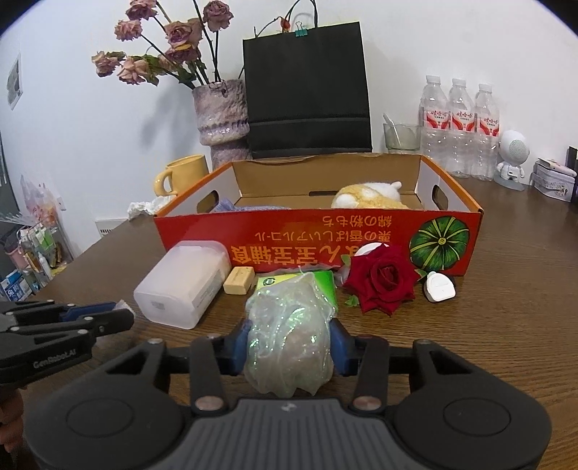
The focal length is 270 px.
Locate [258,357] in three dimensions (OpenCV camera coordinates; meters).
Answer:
(-0.014, 0.043, 0.112)

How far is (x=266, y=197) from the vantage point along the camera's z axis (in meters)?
0.460

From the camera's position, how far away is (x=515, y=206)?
1.166 feet

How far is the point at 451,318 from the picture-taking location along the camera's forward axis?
7.54 inches

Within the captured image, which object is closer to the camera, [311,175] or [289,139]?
[311,175]

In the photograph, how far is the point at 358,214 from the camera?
21.4cm

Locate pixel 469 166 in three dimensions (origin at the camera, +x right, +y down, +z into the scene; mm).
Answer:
(402, -209, 480)

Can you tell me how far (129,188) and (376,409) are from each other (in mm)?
1087

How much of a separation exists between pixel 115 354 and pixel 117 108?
3.005 ft

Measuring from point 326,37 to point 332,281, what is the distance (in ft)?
1.519

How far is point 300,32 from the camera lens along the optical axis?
387 millimetres

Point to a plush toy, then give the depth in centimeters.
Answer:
[368, 195], 27.4 centimeters

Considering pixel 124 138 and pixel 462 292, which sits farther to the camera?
pixel 124 138

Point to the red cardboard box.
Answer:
(318,231)

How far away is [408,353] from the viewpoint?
0.282ft

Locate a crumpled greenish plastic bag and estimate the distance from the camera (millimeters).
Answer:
(289, 332), 115 millimeters

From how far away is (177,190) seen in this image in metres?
0.539

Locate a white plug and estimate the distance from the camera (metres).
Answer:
[439, 287], 0.206 metres

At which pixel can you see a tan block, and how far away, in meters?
(238, 280), 0.251 meters

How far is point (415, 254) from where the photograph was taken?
0.736ft

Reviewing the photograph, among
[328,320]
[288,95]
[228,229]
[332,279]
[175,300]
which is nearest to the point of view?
[328,320]
